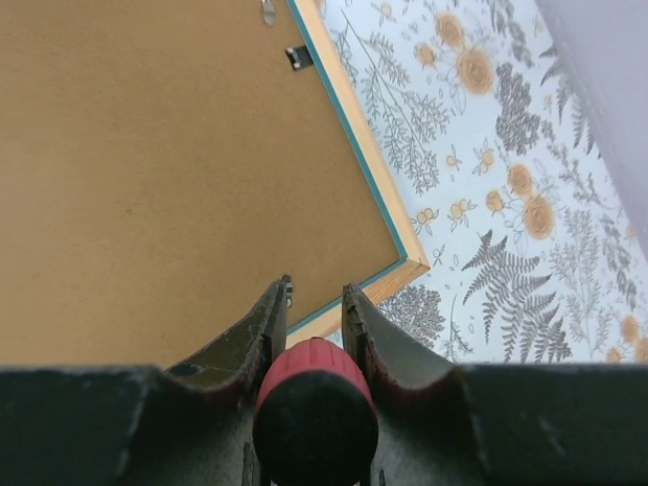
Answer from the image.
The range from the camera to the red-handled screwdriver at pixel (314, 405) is 7.5 centimeters.
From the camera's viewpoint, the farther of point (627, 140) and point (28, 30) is point (627, 140).
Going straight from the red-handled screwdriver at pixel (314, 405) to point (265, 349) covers 2.4 centimeters.
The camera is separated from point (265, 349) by 9.5 centimeters.
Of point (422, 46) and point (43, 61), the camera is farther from point (422, 46).
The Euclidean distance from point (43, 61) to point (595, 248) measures 48.6 centimeters.
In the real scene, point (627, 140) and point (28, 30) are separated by 50.8 centimeters, point to point.
